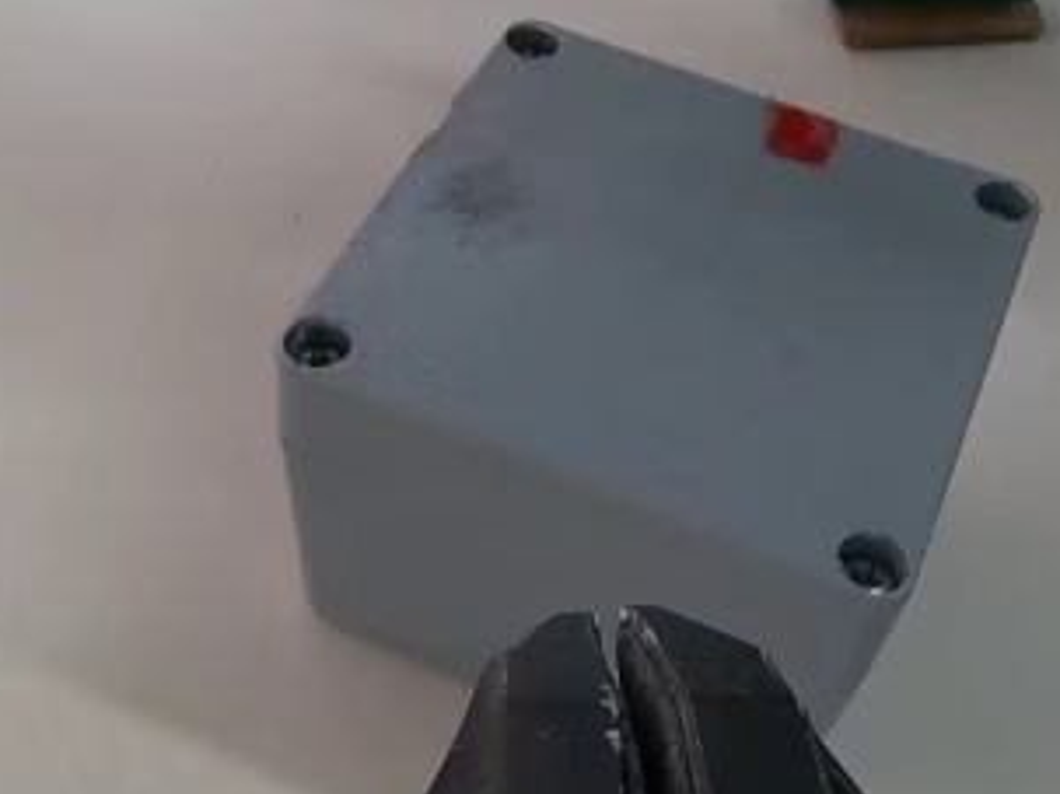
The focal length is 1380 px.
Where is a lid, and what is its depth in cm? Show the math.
Position in the image: (662, 264)
Opposite edges: (383, 203), (973, 400)
Size in the image = √((973 − 383)² + (400 − 203)²) = 622 px
Physical size ≈ 7.4 cm
Distance = focal length × physical size / size in the image = 1380 × 7.4 / 622 = 16.4 cm
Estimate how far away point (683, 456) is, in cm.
15.1
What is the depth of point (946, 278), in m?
0.168
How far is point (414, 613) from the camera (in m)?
0.184
